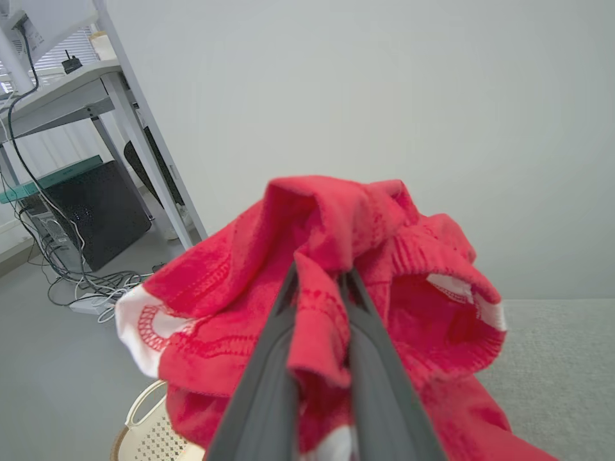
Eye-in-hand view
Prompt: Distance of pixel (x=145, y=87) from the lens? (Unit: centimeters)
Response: 66.1 centimeters.

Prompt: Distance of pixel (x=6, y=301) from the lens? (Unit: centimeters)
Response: 149.1 centimeters.

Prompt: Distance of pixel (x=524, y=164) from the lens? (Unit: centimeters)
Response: 48.4 centimeters.

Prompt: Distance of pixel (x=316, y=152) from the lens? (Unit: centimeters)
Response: 60.5 centimeters.

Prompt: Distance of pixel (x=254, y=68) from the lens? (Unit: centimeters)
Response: 56.6 centimeters.

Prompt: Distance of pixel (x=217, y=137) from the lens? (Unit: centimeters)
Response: 66.2 centimeters.

